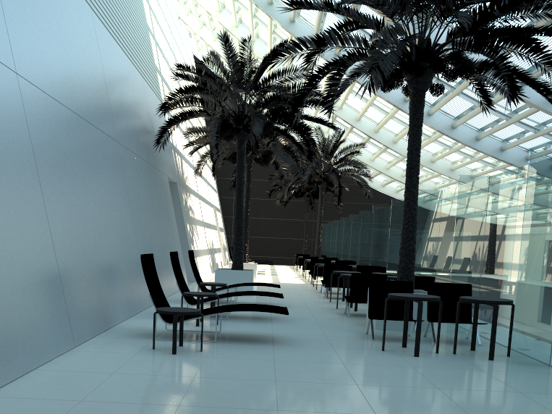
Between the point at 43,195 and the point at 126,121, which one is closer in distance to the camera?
the point at 43,195

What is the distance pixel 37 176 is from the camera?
7.56 meters

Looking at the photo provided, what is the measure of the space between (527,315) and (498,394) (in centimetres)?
209

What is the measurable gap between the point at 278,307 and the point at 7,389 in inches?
177

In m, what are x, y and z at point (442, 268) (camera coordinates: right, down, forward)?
(3.43, 1.28, 13.11)

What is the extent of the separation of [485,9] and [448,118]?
40.7ft

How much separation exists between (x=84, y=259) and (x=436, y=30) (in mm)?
11931

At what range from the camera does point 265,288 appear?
1929 cm

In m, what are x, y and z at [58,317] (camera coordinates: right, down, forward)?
(-2.53, 1.27, 7.17)

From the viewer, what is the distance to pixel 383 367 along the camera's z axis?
7197 mm

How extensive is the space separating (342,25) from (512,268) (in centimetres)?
553

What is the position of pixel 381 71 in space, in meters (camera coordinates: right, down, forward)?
(1.54, -1.94, 9.79)

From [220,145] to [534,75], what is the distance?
31.3 feet

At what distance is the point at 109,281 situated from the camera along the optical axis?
32.1ft

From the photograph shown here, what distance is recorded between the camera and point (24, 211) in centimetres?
690

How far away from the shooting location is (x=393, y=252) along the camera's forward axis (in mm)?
16414

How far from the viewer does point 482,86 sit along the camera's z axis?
12860mm

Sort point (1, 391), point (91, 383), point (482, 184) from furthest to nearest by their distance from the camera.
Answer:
point (482, 184)
point (91, 383)
point (1, 391)

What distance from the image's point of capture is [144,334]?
28.9 feet

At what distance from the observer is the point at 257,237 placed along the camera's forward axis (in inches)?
1637

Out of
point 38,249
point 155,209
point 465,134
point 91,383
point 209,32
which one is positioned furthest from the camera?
point 209,32

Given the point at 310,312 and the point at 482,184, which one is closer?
the point at 482,184

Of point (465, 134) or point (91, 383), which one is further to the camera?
point (465, 134)
